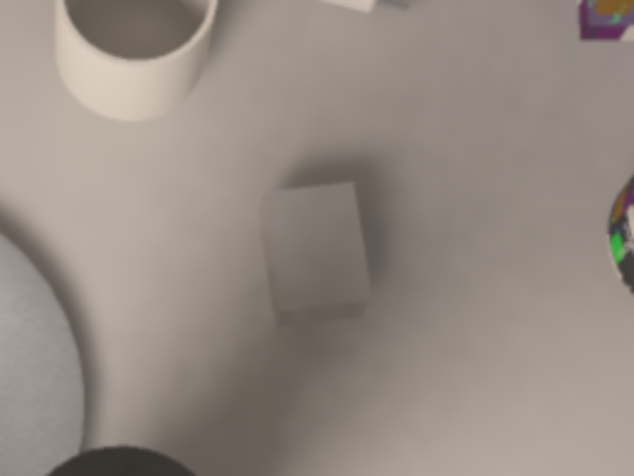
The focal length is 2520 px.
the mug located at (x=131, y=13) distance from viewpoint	4.3 feet
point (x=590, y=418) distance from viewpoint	4.2 feet
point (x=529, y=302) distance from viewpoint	4.3 feet
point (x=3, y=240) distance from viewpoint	4.2 feet
